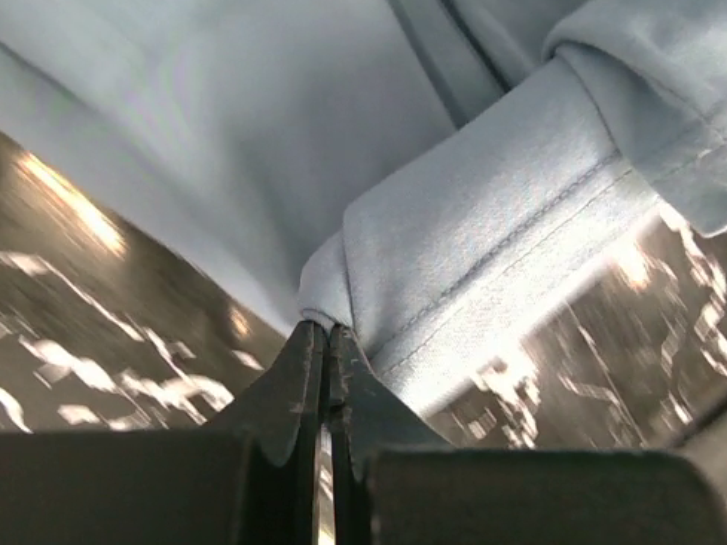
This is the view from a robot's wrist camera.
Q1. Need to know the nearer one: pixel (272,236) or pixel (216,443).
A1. Pixel (216,443)

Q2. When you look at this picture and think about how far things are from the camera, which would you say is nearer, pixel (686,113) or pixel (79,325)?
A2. Pixel (686,113)

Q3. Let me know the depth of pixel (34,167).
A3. 17.5 centimetres

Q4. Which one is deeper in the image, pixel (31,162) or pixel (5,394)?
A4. Pixel (5,394)

